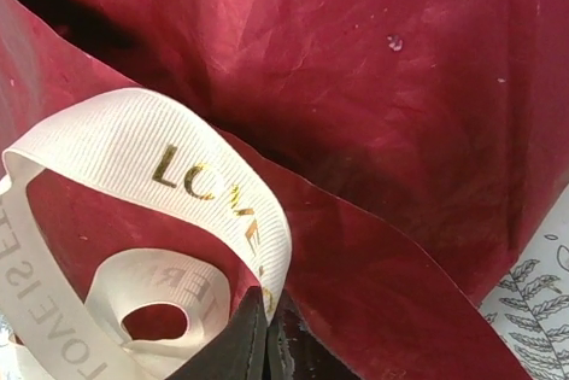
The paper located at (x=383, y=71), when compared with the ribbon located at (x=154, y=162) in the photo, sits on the right.
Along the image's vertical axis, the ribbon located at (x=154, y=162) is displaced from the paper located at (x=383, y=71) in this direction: down.
